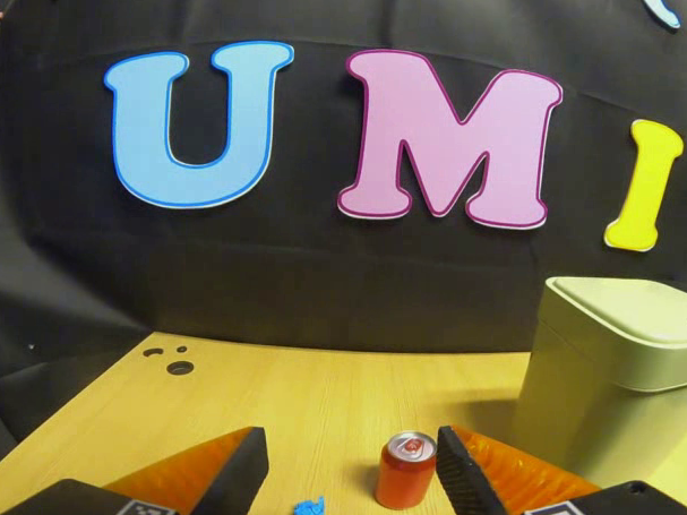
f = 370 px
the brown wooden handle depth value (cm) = Not found.
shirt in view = No.
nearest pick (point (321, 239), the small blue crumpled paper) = small blue crumpled paper
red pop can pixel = (406, 470)
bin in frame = Yes.
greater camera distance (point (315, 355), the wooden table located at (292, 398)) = point (315, 355)
